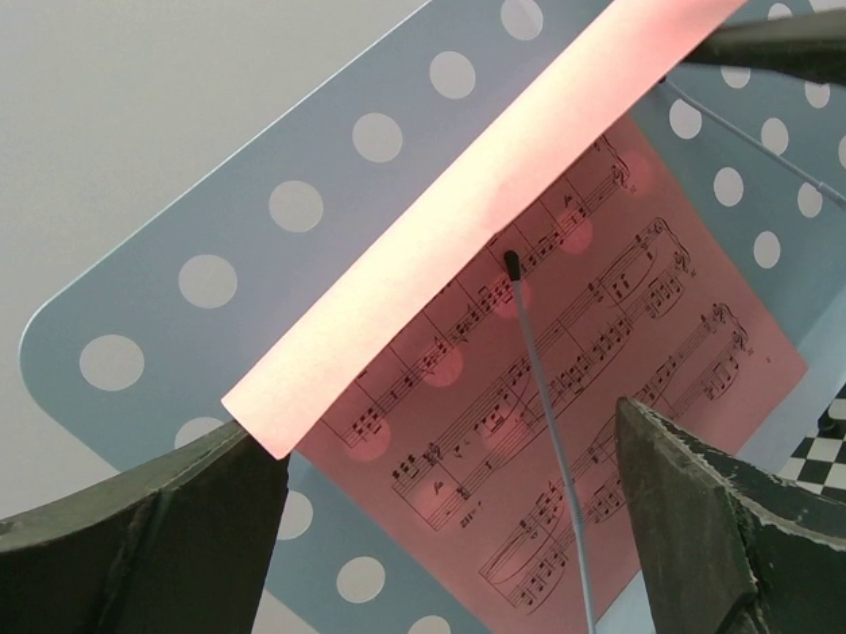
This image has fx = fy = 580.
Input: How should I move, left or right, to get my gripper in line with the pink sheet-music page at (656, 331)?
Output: Right
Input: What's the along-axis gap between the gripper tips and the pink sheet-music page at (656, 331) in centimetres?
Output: 10.3 centimetres
